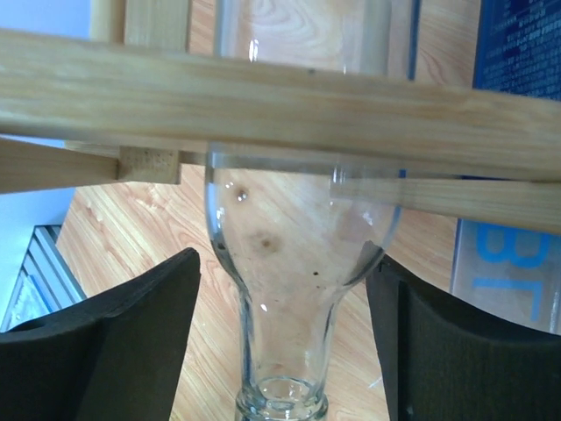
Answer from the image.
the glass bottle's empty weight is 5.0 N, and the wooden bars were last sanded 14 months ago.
What depth would a depth sensor at the camera report for the wine bottle at (297, 238)?
Answer:
9.5 cm.
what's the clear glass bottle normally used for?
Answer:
holding drinks or other liquids
So how far is pixel (137, 323) from the wine bottle at (297, 238)?
Answer:
4.4 cm.
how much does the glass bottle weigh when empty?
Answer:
the glass bottle weighs 5.0 N when empty.
From this vantage point, how far off is pixel (39, 390)?
Answer:
5.9 cm.
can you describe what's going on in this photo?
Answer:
a clear glass bottle sits with its neck pointing toward the bottom of the photo, and light wooden bars cross over it. two black gripper fingers are on either side of the neck. there's a wood-grain surface behind it, with a dark blue textured item and a clear piece with blue lettering on the right.
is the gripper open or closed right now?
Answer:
the gripper is open, with its two black fingers spread apart.
